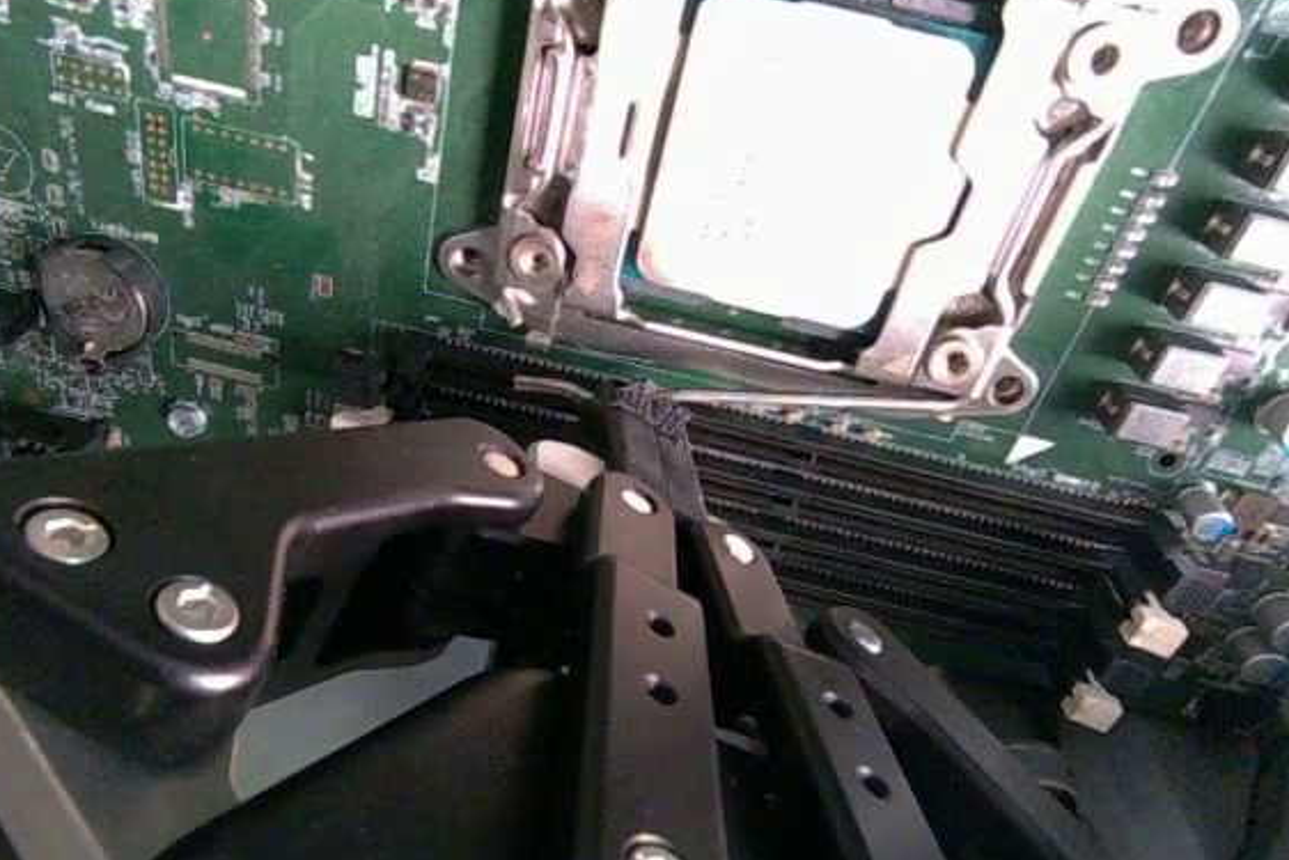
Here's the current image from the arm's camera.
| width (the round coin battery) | 2.4cm |
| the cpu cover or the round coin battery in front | the cpu cover |
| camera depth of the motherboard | 14.3cm |
